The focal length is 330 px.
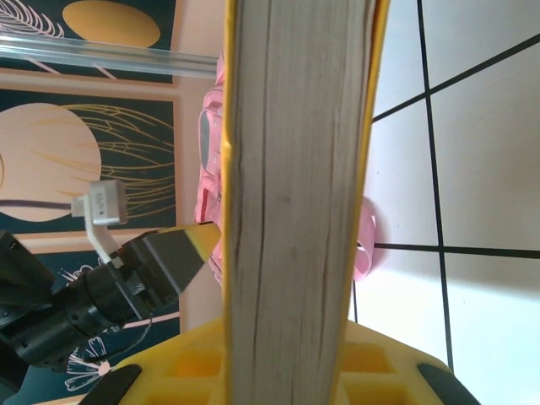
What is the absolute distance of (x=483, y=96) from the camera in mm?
178

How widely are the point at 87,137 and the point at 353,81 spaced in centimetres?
83.1

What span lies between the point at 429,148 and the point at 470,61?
54 millimetres

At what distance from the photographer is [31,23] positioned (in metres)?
0.649

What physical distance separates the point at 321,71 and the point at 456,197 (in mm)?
183

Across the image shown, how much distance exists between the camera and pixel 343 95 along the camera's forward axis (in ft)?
0.149

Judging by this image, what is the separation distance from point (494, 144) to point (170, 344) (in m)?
0.184

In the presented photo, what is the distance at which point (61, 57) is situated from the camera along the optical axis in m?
0.719

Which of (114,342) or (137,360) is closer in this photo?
(137,360)

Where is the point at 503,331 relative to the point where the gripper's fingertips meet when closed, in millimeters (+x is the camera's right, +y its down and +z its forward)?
(119, 30, 78)

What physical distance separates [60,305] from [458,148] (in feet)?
1.100

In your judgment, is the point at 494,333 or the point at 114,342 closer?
the point at 494,333

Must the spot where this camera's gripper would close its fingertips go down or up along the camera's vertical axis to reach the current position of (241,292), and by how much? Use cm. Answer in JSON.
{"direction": "up", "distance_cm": 2.2}

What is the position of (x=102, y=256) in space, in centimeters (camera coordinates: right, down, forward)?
(-14.9, 4.5, 29.6)

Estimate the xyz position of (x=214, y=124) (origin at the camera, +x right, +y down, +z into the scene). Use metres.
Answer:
(-0.088, -0.131, 0.535)

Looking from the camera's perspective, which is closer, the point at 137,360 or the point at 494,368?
the point at 137,360

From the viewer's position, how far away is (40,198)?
70.8cm

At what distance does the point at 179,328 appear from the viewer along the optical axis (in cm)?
77.8

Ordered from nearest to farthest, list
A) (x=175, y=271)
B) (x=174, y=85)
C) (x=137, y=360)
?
(x=137, y=360) → (x=175, y=271) → (x=174, y=85)

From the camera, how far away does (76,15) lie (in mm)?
639

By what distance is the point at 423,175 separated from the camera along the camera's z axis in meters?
0.218

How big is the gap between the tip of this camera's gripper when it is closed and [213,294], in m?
0.746

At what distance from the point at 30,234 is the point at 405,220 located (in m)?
0.758

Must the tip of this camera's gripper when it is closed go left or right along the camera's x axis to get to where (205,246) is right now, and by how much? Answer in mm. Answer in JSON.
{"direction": "left", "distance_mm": 60}

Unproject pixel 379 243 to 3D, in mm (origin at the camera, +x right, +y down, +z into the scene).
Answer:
(87, 30, 264)

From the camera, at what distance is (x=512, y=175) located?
0.542 feet

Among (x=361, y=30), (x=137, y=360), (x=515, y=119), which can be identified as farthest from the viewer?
(x=515, y=119)
